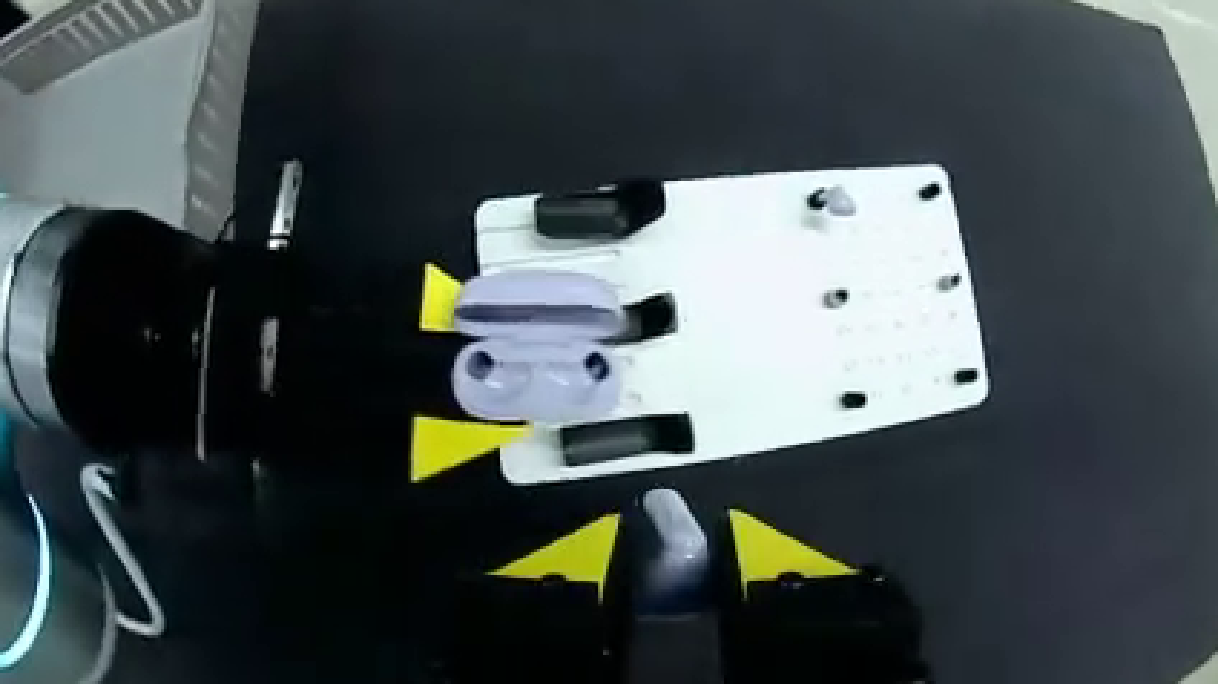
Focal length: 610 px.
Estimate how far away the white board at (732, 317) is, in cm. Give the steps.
Actual size ≈ 15.7 cm
Endpoints: (717, 179), (748, 454)
Size in pixels = √((748 − 717)² + (454 − 179)²) = 277 px
Distance from the camera = focal length × actual size ÷ size in pixels = 610 × 15.7 ÷ 277 = 34.6 cm
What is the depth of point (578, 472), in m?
0.31
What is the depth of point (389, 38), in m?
0.34
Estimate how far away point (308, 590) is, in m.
0.28
